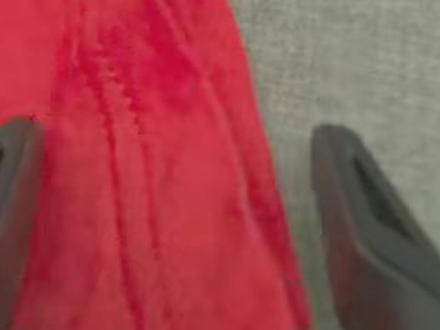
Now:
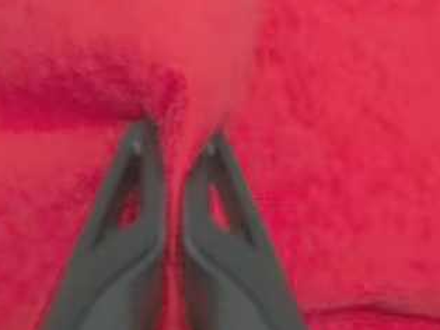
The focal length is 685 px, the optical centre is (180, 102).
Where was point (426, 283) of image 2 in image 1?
out of view
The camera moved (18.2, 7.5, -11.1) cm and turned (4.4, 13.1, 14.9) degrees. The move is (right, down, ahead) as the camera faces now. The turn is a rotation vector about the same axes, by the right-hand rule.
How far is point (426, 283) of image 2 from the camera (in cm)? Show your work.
Match in image 1: out of view, so can't triangulate
Depth by eye: about 16.8 cm
